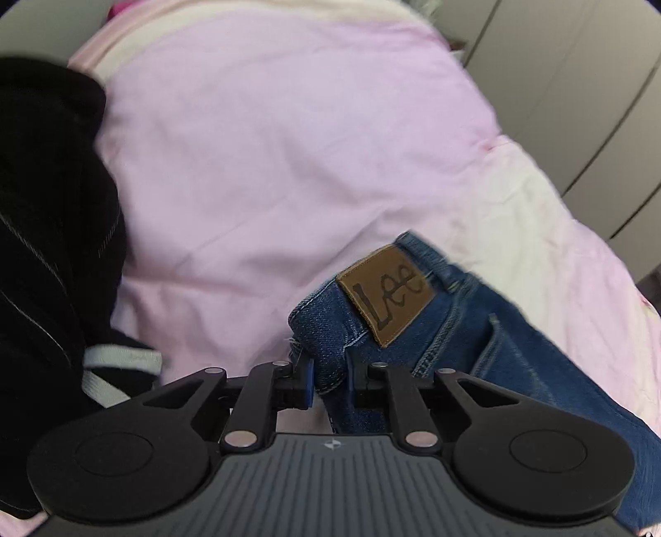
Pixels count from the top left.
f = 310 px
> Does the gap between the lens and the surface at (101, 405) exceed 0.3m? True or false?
false
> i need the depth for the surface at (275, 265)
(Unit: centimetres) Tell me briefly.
The distance from the camera to the surface at (275, 265) is 22.6cm.
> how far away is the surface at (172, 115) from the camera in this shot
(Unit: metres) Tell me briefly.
The depth of the surface at (172, 115) is 0.210m.
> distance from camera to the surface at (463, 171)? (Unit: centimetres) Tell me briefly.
The camera is separated from the surface at (463, 171) by 41.3cm.
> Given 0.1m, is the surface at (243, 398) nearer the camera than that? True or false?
true
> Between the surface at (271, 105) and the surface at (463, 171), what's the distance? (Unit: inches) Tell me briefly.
Measured point to point, the surface at (271, 105) and the surface at (463, 171) are 11.8in apart.
